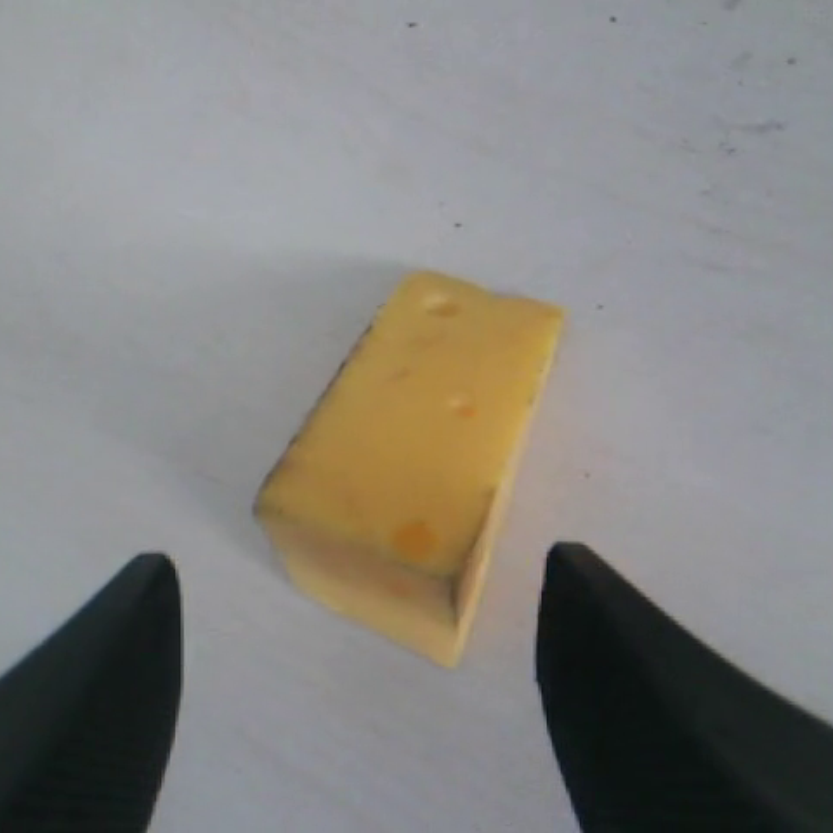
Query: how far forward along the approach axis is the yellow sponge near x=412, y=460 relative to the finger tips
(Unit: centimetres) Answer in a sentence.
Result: Along the gripper's pointing direction, the yellow sponge near x=412, y=460 lies ahead of the fingertips by 1.7 centimetres.
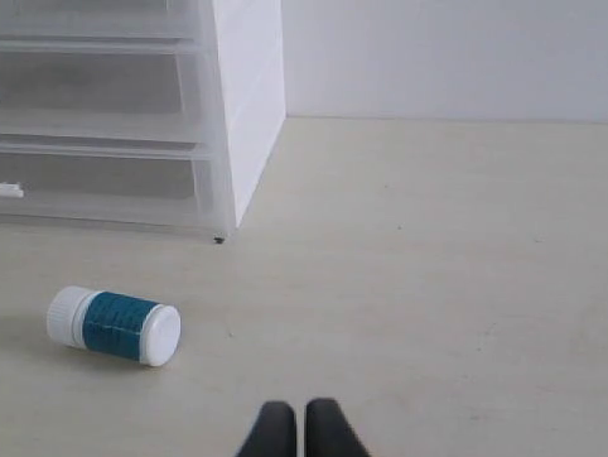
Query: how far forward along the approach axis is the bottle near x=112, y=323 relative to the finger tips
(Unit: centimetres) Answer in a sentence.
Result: Along the gripper's pointing direction, the bottle near x=112, y=323 lies ahead of the fingertips by 22.8 centimetres.
